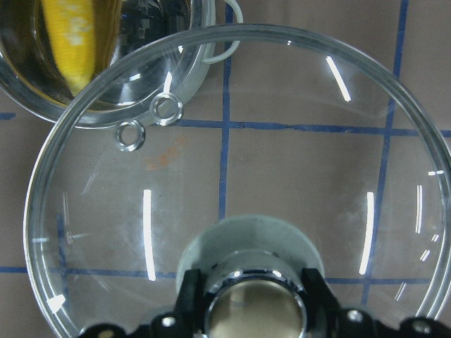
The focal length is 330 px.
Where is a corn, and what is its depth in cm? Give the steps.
Location: (69, 17)
Edges: (51, 48), (95, 42)
Size in pixels = sqrt((95 - 51)**2 + (48 - 42)**2) = 44 px
Actual size ~ 4.9 cm
Distance from the camera = focal length * actual size / size in pixels = 330 * 4.9 / 44 = 36.8 cm
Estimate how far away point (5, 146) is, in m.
0.478
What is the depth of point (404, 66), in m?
0.459
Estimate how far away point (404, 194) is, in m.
0.494
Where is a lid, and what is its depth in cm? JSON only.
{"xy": [287, 135], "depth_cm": 47.6}
